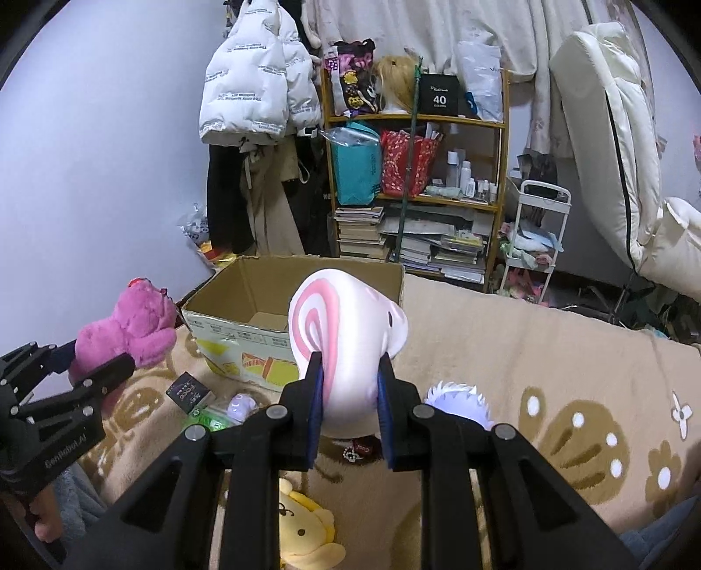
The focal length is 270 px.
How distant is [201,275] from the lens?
1207 millimetres

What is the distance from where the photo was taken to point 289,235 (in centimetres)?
112.1

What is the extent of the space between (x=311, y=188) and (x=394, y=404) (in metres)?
1.19

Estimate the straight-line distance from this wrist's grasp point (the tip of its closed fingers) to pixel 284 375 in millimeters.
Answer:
175

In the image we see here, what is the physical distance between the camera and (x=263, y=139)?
831 mm

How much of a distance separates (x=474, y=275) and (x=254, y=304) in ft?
3.04

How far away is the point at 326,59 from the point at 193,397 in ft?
3.64

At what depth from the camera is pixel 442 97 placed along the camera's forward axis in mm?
730

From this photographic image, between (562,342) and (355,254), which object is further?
(355,254)

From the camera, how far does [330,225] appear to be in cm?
114.9

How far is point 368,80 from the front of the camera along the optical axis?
805 millimetres

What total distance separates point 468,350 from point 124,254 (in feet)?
3.89

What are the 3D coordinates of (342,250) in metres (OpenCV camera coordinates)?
(-0.030, -0.180, 1.185)

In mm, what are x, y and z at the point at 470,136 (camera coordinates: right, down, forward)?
(533, -679, 960)

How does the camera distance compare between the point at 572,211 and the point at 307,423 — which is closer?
the point at 307,423

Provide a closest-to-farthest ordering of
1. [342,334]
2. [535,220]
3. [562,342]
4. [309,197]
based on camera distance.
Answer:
[342,334] → [562,342] → [535,220] → [309,197]

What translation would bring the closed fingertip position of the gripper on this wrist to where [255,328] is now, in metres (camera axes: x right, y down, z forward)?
(-0.089, -0.001, 0.113)

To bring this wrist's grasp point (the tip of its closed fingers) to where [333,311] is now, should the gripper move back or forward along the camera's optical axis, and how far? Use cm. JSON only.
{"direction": "back", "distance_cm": 2.2}

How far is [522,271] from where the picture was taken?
1.09m

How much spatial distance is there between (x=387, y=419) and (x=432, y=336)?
0.32 m

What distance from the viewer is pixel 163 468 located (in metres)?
0.05

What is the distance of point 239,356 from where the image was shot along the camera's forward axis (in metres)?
0.28

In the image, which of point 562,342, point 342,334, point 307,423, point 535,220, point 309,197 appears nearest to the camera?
point 307,423

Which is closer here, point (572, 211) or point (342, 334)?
point (342, 334)

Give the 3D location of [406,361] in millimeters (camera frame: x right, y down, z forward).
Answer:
(75, 94, 343)

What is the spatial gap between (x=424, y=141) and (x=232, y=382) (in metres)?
0.93

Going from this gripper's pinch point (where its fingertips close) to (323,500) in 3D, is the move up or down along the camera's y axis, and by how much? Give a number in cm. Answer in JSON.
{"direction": "down", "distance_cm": 16.6}
